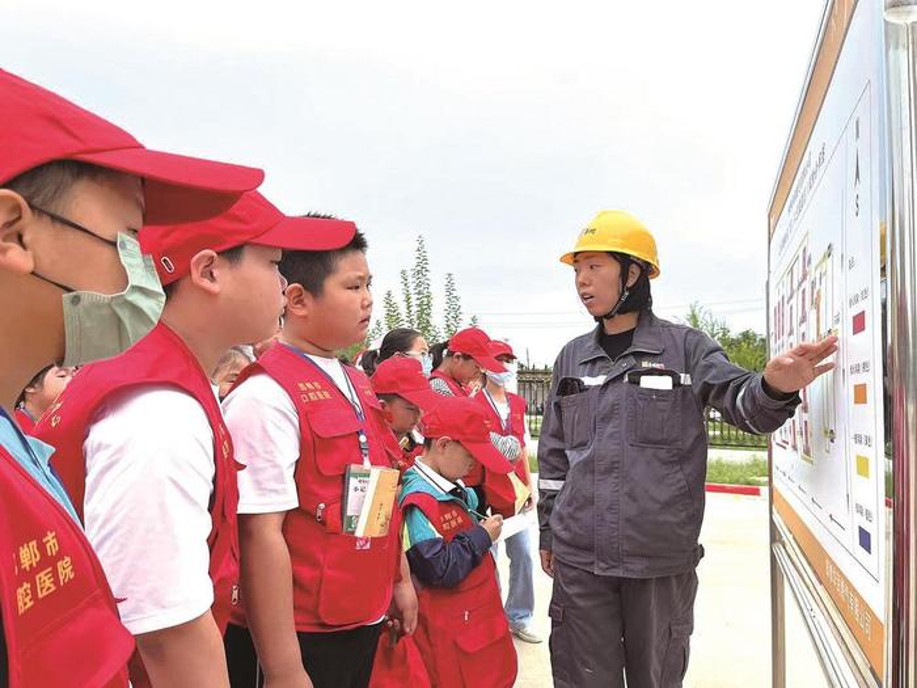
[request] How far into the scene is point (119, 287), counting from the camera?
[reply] Close to 98 centimeters.
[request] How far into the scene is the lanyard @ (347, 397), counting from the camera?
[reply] Close to 161 centimeters.
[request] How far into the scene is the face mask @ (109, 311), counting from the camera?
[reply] Close to 96 centimeters.
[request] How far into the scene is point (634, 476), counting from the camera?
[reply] Close to 185 centimeters.
